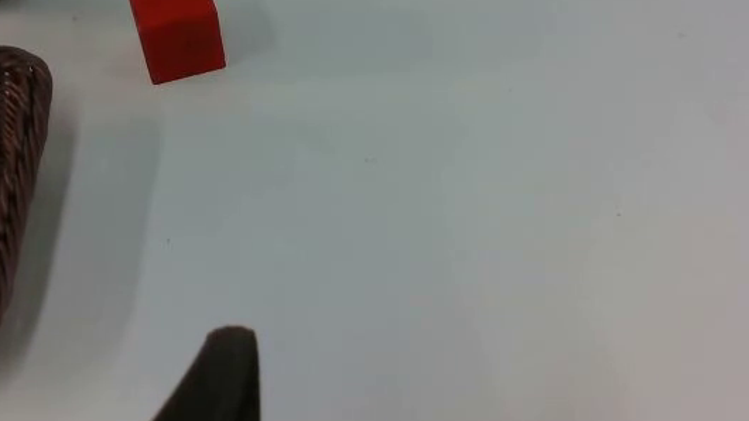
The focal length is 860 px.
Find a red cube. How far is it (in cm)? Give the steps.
Pixel: (175, 23)
Edges: (137, 33), (216, 12)
Size in pixels = √((216 − 137)² + (33 − 12)²) = 82 px
True size ≈ 4.9 cm
Distance = focal length × true size / size in pixels = 860 × 4.9 / 82 = 51.4 cm
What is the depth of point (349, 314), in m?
0.434
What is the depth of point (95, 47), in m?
0.572
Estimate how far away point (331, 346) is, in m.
0.423
